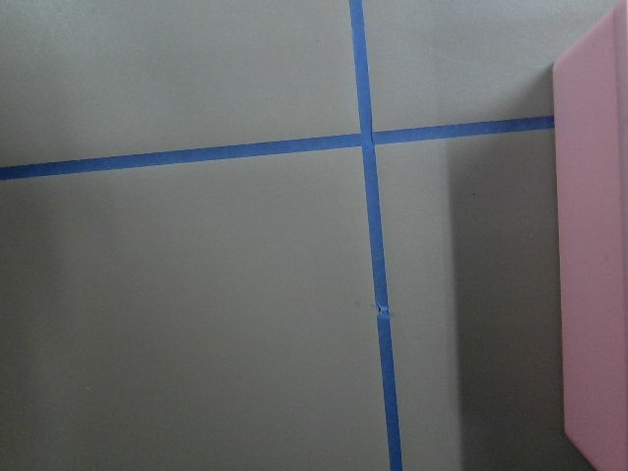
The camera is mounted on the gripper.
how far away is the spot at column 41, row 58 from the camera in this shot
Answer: About 355 mm
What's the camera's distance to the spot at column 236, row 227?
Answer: About 360 mm
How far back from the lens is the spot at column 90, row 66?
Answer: About 355 mm
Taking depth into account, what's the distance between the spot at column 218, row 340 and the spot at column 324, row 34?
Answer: About 252 mm
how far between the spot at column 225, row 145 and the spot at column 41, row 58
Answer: About 158 mm
